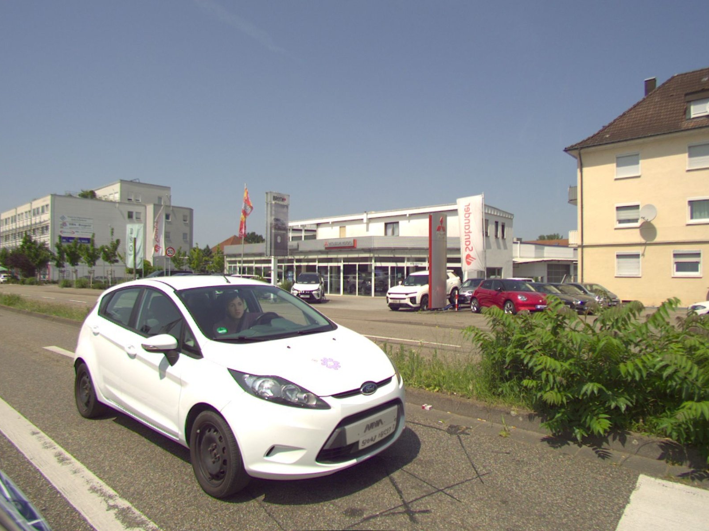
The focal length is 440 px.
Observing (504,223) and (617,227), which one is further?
(504,223)

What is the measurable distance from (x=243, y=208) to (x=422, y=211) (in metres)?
14.4

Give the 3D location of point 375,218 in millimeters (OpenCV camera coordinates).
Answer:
(1804, -3941, 37979)

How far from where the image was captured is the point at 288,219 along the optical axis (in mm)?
27295

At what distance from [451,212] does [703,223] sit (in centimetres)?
1493

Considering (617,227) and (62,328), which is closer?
(62,328)

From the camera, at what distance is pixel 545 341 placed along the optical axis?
11336 mm

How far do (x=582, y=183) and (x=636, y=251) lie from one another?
197 inches

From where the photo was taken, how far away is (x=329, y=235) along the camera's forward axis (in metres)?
42.2

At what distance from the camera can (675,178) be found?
2429cm

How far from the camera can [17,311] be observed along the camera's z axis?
52.9ft

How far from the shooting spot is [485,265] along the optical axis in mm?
23481

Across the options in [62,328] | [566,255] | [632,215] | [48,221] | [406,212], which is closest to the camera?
[62,328]

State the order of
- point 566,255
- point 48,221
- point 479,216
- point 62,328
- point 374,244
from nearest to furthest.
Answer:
1. point 62,328
2. point 479,216
3. point 374,244
4. point 566,255
5. point 48,221

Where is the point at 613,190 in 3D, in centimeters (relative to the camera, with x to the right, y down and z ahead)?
(1535, -432, 2634)

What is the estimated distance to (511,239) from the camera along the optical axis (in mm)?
38146

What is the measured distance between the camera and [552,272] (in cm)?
4865

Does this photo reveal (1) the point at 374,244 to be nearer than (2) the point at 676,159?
No

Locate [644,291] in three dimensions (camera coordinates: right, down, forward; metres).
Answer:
(16.45, 1.41, 25.22)

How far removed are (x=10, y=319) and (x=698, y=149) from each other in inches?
1273

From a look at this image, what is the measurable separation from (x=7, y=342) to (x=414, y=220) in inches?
1150

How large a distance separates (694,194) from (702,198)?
46 cm

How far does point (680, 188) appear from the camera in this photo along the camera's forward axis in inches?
951
